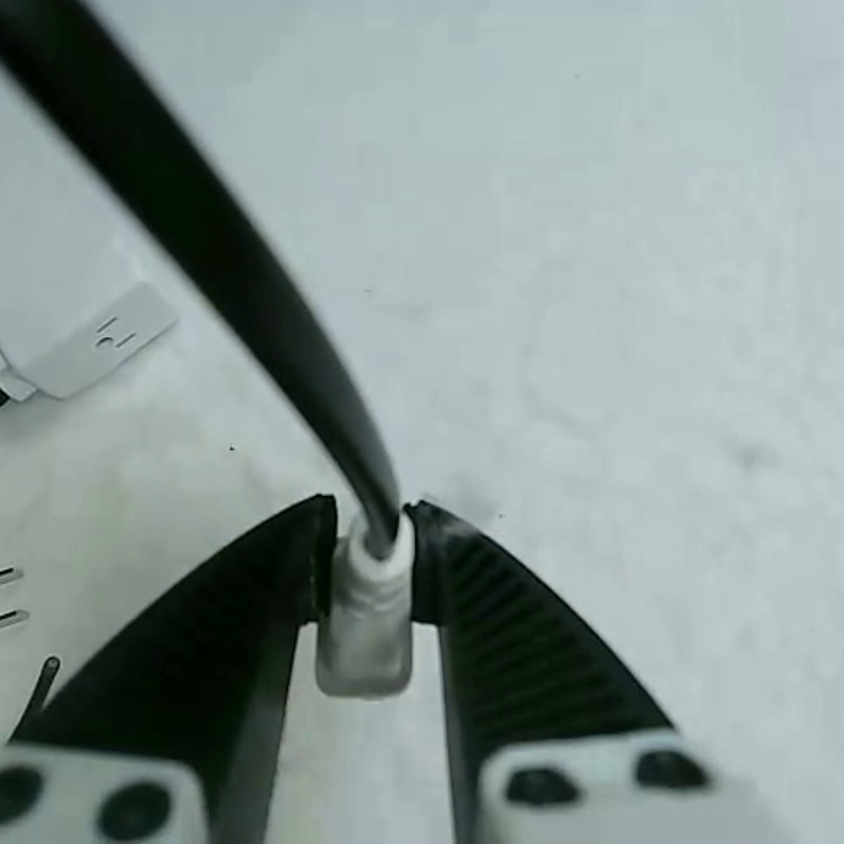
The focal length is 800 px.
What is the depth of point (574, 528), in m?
0.207
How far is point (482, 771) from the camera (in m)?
0.080
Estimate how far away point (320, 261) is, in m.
0.262
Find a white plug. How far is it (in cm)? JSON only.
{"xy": [363, 633], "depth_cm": 12.7}
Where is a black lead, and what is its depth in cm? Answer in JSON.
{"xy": [181, 211], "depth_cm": 6.0}
